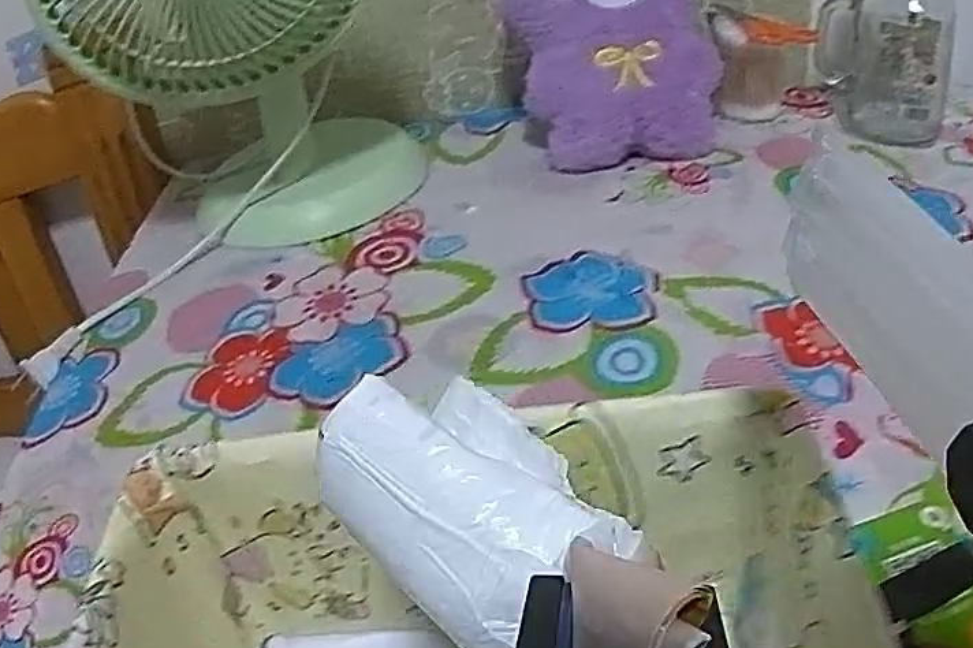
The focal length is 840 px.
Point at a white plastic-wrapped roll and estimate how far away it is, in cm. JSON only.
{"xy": [468, 513], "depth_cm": 13.1}
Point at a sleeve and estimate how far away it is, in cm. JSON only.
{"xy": [919, 308], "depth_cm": 13.8}
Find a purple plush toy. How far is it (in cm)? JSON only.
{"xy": [611, 34], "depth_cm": 52.4}
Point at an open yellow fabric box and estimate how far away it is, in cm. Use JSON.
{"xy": [167, 622], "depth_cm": 20.9}
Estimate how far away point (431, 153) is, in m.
0.598
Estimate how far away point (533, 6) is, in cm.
53.4
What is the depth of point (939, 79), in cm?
55.3
